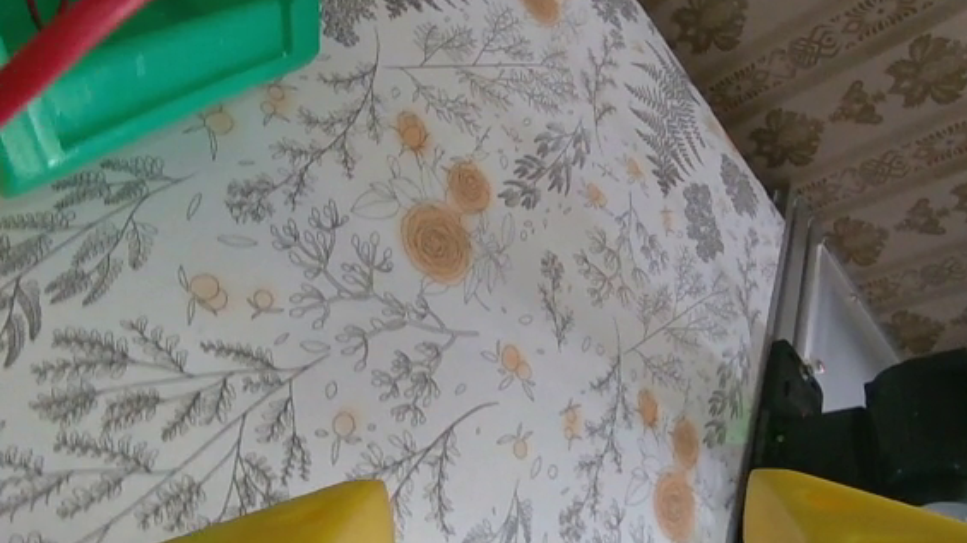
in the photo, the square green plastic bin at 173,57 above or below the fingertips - above
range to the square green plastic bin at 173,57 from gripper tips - 7.3 in
